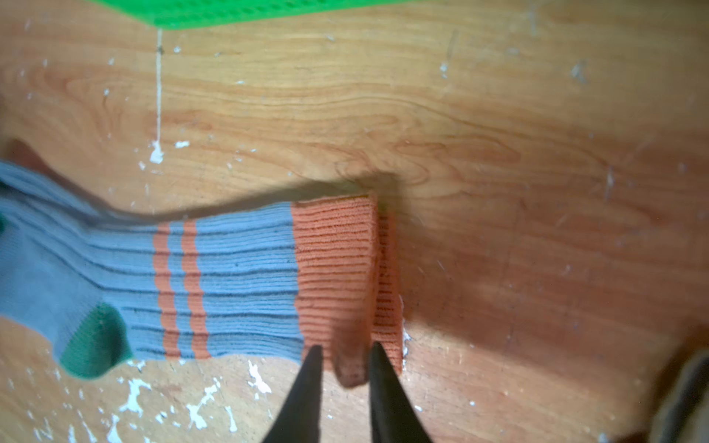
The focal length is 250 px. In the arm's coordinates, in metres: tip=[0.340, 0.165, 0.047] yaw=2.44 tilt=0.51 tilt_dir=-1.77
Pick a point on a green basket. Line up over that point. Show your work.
Green basket: pixel (180, 14)
Spot straight below the gripper: (355, 343)
Error right in the image ≈ -0.094 m
Error up in the image ≈ 0.148 m
Image right, in the arm's axes = (cos(yaw), sin(yaw)) = (cos(2.44), sin(2.44)) = (-0.764, 0.645)
Image up, in the arm's axes = (-sin(yaw), cos(yaw)) = (-0.645, -0.764)
Move = error right × image right + error up × image up = -0.094 × (-0.764, 0.645) + 0.148 × (-0.645, -0.764) = (-0.024, -0.174) m
New position = tip + move = (0.340, 0.165) + (-0.024, -0.174) = (0.316, -0.009) m
Length of the move = √((-0.024)² + (-0.174)²) = 0.176 m
Lined up to begin with (within 0.02 m)? 0.176 ≥ 0.02, so no
